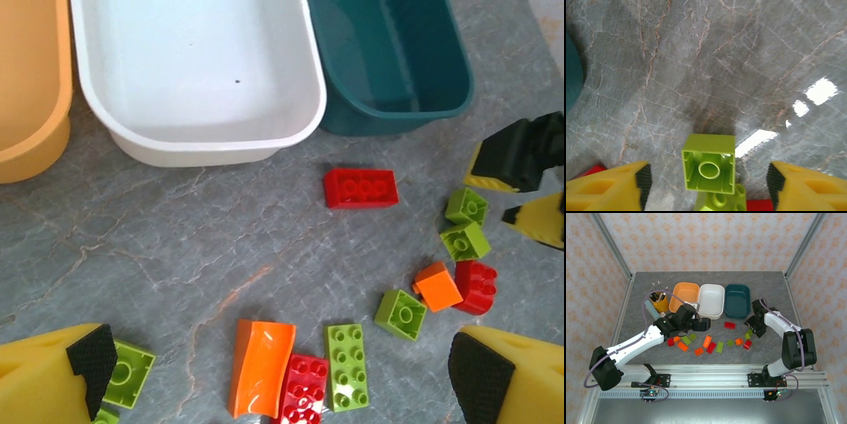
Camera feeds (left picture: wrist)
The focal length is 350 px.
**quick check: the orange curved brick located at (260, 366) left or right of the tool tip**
left

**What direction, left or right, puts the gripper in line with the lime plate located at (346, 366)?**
right

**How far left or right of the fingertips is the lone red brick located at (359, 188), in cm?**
6.8 centimeters right

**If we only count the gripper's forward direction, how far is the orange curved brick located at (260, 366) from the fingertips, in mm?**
approximately 97 millimeters

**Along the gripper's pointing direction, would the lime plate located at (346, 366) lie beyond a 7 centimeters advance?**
yes

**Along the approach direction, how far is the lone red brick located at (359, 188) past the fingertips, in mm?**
approximately 218 millimeters

